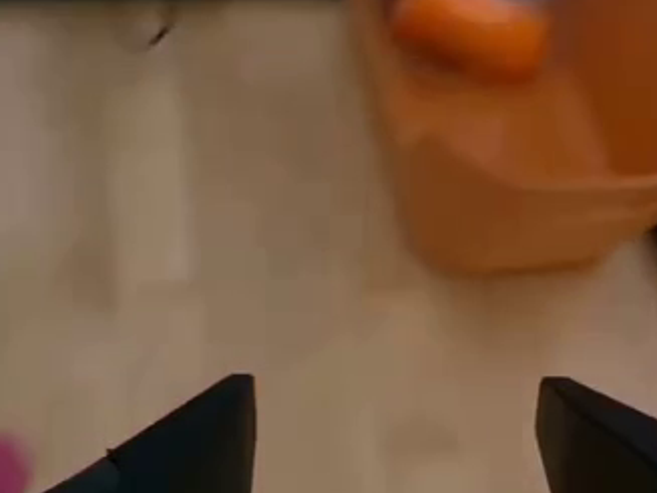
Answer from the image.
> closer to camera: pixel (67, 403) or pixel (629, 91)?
pixel (67, 403)
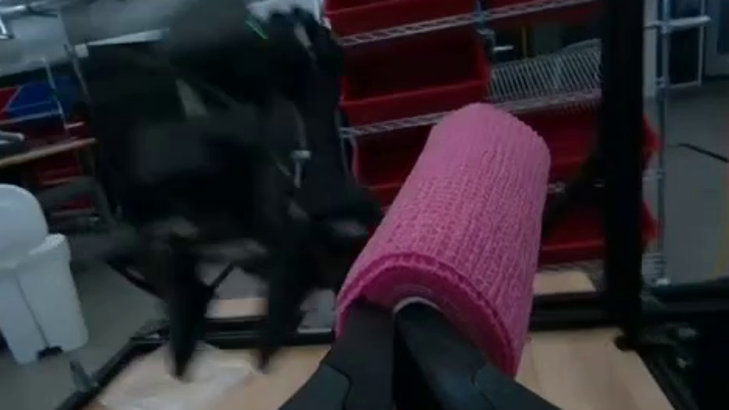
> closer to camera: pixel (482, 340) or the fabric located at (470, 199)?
pixel (482, 340)
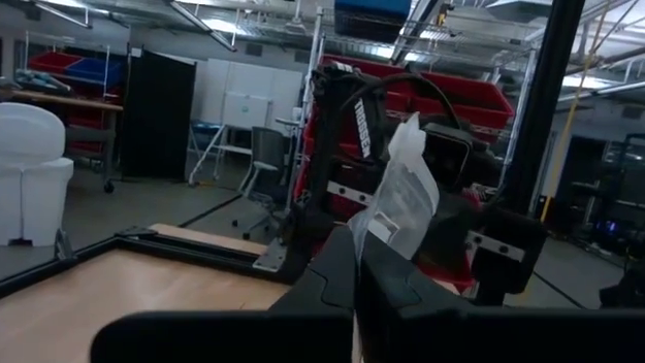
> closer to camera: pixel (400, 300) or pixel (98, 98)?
pixel (400, 300)
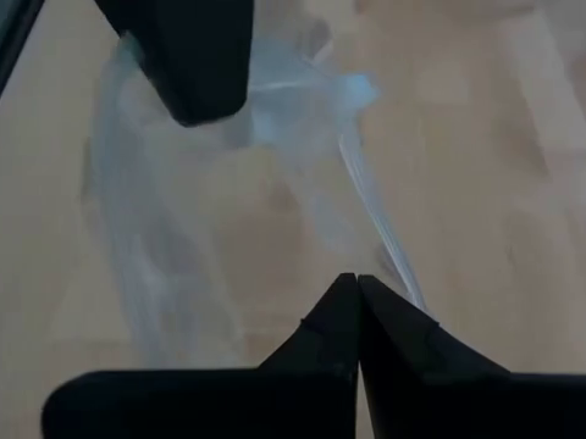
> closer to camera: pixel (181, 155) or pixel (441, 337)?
pixel (441, 337)
